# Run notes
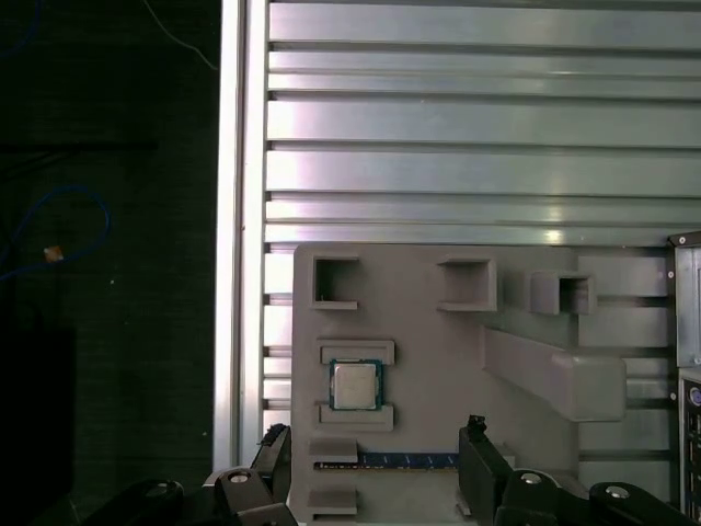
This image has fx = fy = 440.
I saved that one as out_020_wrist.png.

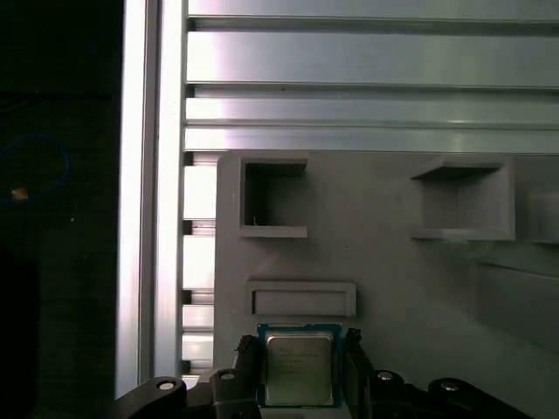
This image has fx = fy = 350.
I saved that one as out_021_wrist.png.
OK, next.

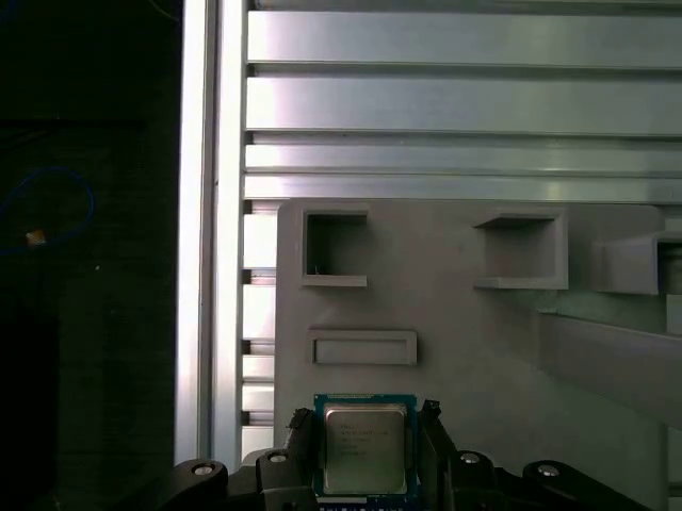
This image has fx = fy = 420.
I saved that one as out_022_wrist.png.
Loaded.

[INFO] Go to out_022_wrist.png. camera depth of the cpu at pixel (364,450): 5.4 inches
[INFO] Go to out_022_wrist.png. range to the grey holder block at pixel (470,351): 9.2 inches
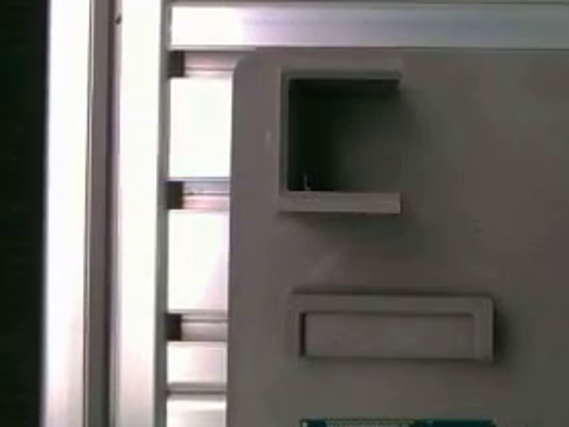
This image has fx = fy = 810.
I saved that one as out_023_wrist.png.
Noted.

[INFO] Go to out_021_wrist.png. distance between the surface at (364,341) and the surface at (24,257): 47.0 inches
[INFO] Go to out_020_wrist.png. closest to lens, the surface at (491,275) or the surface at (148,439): the surface at (491,275)
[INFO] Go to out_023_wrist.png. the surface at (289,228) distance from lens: 9.5 inches
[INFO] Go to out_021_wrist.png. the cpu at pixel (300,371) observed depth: 6.0 inches
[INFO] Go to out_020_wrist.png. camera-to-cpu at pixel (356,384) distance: 12.3 inches
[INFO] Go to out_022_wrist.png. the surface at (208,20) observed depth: 9.7 inches
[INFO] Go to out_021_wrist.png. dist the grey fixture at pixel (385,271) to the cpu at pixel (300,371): 3.0 inches
